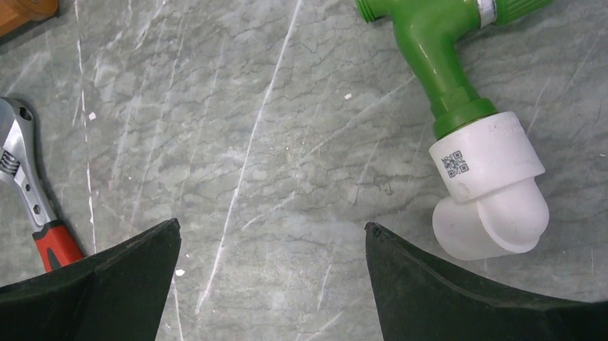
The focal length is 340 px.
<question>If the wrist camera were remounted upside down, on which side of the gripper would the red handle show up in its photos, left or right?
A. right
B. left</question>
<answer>A</answer>
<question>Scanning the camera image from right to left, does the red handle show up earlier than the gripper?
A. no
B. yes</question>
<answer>A</answer>
